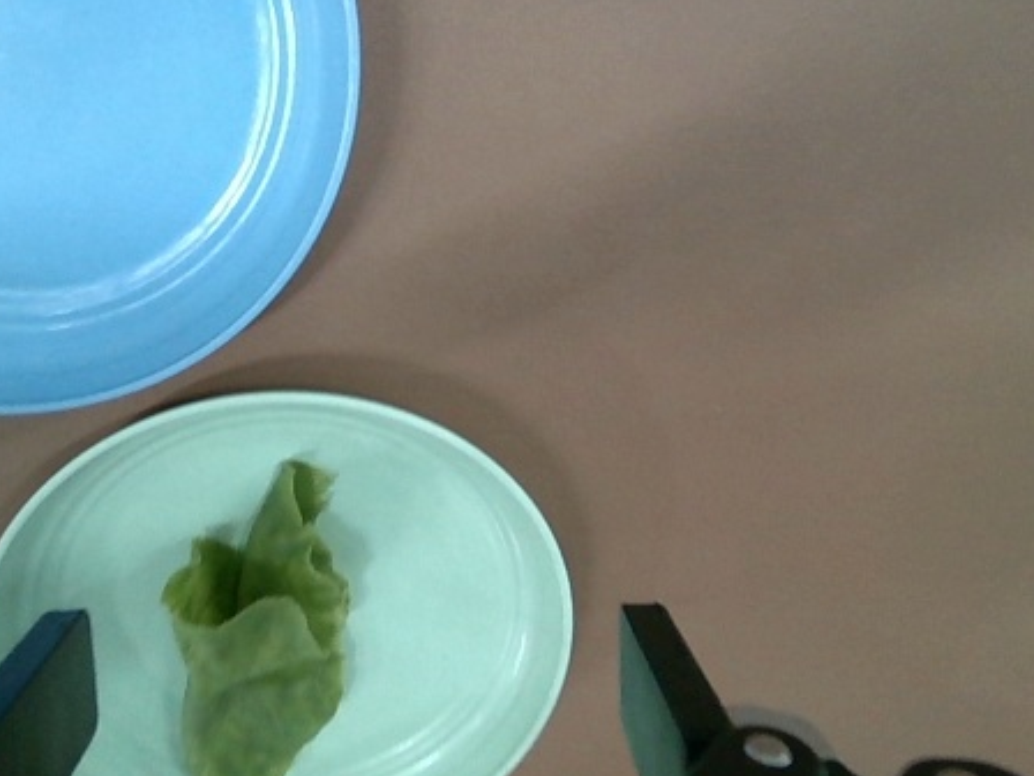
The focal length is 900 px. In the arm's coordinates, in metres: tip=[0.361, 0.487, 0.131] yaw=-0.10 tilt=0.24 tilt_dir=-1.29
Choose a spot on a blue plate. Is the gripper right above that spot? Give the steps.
Blue plate: pixel (15, 8)
Going straight down, the gripper lands at: (342, 344)
Error right in the picture: about -0.086 m
Error up in the picture: about 0.106 m
Picture right, in the arm's axes = (cos(yaw), sin(yaw)) = (cos(-0.10), sin(-0.10)) = (0.995, -0.100)
Picture up, in the arm's axes = (-sin(yaw), cos(yaw)) = (0.100, 0.995)
Move = error right * picture right + error up * picture up = -0.086 * (0.995, -0.100) + 0.106 * (0.100, 0.995) = (-0.075, 0.114) m
Goal = tip + move = (0.361, 0.487) + (-0.075, 0.114) = (0.286, 0.601) m
Length of the move = sqrt((-0.075)^2 + 0.114^2) = 0.136 m
Lined up (within 0.02 m)? 0.136 >= 0.02, so no
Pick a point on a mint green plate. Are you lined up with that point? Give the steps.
Mint green plate: pixel (446, 550)
Going straight down, the gripper lands at: (342, 344)
Error right in the picture: about 0.033 m
Error up in the picture: about -0.075 m
Picture right, in the arm's axes = (cos(yaw), sin(yaw)) = (cos(-0.10), sin(-0.10)) = (0.995, -0.100)
Picture up, in the arm's axes = (-sin(yaw), cos(yaw)) = (0.100, 0.995)
Move = error right * picture right + error up * picture up = 0.033 * (0.995, -0.100) + (-0.075) * (0.100, 0.995) = (0.025, -0.078) m
Goal = tip + move = (0.361, 0.487) + (0.025, -0.078) = (0.386, 0.409) m
Length of the move = sqrt(0.025^2 + (-0.078)^2) = 0.082 m
Lined up (within 0.02 m)? 0.082 >= 0.02, so no
